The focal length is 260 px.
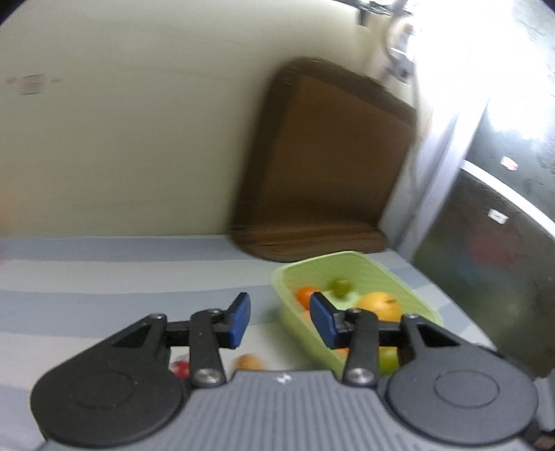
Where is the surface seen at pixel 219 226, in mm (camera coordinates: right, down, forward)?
(-105, -20, 417)

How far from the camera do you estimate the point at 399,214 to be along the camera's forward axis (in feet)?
2.015

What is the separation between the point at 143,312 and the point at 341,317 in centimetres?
21.5

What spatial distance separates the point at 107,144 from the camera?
0.257 meters

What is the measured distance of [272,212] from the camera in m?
0.432

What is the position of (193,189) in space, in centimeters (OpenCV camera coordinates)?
(-13.2, -7.1, 35.8)

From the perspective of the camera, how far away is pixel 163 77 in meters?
0.246

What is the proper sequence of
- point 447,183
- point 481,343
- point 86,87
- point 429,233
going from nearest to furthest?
point 86,87 → point 481,343 → point 447,183 → point 429,233

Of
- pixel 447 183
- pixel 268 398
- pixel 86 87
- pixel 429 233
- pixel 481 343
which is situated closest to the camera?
pixel 268 398

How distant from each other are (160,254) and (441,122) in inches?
25.25

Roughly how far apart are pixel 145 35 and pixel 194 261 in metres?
0.303

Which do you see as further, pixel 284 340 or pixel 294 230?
pixel 294 230

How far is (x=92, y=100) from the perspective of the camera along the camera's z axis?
0.215 meters

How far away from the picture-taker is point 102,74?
0.202 m

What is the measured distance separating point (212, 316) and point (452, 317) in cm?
44.4

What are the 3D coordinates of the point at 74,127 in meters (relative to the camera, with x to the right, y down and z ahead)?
(-0.259, -0.138, 0.219)

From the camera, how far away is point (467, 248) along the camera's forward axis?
0.480m

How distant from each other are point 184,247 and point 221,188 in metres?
0.105

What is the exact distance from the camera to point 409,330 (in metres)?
0.081

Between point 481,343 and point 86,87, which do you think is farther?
point 481,343

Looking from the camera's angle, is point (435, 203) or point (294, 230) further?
point (435, 203)

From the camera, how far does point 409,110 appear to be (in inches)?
16.81

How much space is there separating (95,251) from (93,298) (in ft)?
0.295
